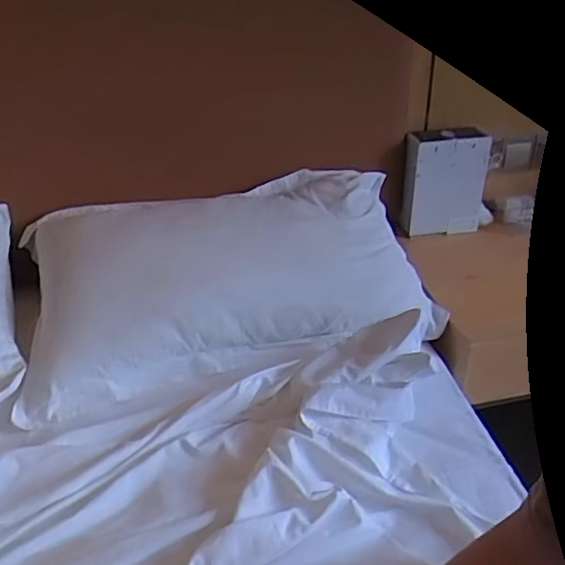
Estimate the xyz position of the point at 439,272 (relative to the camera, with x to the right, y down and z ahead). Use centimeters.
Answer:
(37.0, -2.4, 137.4)

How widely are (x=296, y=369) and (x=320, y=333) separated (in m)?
0.116

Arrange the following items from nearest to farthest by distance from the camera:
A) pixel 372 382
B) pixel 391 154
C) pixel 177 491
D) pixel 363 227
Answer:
pixel 177 491 → pixel 372 382 → pixel 363 227 → pixel 391 154

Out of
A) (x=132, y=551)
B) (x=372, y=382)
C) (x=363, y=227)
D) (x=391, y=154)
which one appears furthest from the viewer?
(x=391, y=154)

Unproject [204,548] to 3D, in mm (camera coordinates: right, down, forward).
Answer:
(-91, 310, 681)

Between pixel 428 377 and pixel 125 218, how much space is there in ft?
2.270

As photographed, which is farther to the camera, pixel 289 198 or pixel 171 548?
pixel 289 198

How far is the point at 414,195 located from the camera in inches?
52.46

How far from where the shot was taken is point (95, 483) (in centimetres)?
81.4

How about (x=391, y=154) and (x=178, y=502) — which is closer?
(x=178, y=502)

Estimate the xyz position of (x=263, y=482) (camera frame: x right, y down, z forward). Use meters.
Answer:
(-0.024, 0.261, 0.761)

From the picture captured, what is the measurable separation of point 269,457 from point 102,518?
23.4 centimetres

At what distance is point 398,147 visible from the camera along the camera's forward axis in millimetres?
1296

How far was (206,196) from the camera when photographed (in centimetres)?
124.7

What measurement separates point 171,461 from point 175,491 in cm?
5.8

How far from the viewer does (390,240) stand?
3.860 ft

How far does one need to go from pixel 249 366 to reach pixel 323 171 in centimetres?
47.0

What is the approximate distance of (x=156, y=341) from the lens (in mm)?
1009

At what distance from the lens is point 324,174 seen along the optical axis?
4.171ft

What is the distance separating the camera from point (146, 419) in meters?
0.913

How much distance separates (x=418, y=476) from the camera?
0.827m

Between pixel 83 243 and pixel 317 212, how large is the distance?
495mm

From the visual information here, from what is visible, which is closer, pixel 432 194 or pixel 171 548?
pixel 171 548
